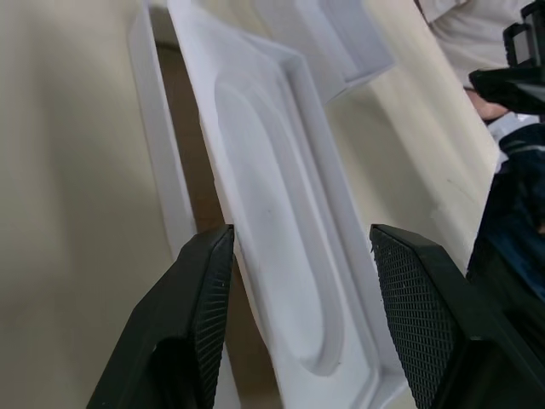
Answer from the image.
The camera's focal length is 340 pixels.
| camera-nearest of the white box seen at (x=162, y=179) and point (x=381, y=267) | Point (x=381, y=267). |
